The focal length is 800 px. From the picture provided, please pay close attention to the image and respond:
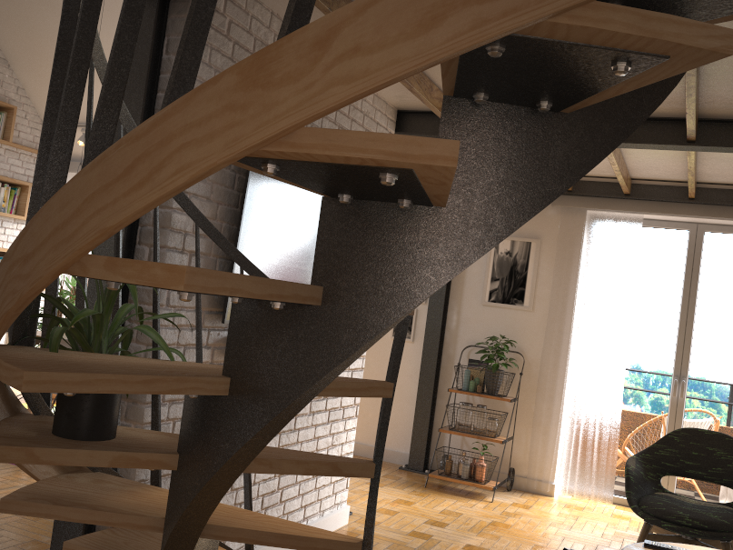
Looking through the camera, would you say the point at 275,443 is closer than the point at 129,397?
No

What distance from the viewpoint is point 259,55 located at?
1.21m

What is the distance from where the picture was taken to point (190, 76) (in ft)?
4.51

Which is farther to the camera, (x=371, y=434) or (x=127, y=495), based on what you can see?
(x=371, y=434)

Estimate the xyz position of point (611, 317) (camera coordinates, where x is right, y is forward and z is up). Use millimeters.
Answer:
(1869, 6172, -325)

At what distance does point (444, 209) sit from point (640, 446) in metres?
5.29

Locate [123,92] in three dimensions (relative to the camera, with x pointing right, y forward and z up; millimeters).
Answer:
(-456, 1497, 342)

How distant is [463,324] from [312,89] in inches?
221

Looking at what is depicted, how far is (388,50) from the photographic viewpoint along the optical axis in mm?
1158

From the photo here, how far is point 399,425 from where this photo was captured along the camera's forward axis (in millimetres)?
6811

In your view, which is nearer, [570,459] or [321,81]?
[321,81]

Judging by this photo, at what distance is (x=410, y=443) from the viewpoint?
676cm

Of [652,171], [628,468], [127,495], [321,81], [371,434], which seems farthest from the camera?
[371,434]

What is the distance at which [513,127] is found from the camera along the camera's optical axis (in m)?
1.63

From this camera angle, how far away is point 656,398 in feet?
20.7

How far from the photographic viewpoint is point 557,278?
6.38 metres

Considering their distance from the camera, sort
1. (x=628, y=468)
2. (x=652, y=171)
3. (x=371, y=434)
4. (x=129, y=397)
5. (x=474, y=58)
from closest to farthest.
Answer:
(x=474, y=58) → (x=129, y=397) → (x=628, y=468) → (x=652, y=171) → (x=371, y=434)

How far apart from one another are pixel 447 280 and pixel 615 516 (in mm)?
4919

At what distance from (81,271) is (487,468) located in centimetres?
556

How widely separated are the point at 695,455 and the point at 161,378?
393cm

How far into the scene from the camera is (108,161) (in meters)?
1.33

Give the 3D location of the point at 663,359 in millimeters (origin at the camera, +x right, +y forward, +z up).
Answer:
(2306, 6297, -656)

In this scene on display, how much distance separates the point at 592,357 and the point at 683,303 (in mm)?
838
